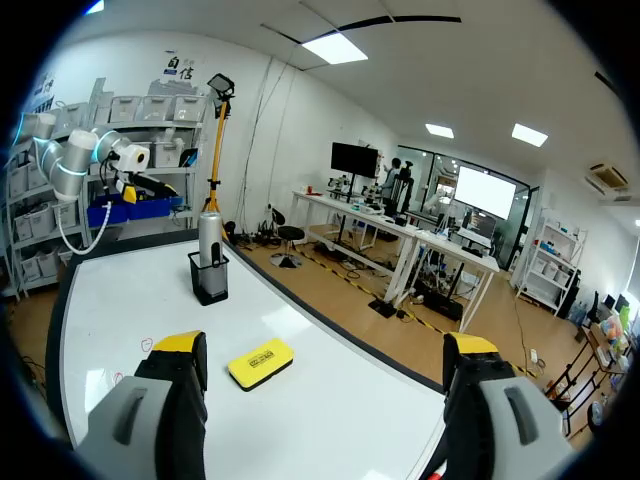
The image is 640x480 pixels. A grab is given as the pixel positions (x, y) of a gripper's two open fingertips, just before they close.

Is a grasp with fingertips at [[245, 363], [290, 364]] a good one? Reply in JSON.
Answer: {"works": false, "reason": "too_narrow"}

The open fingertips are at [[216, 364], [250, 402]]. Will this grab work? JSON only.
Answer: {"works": false, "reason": "slips"}

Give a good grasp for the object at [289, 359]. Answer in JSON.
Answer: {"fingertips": [[257, 345], [289, 378]]}

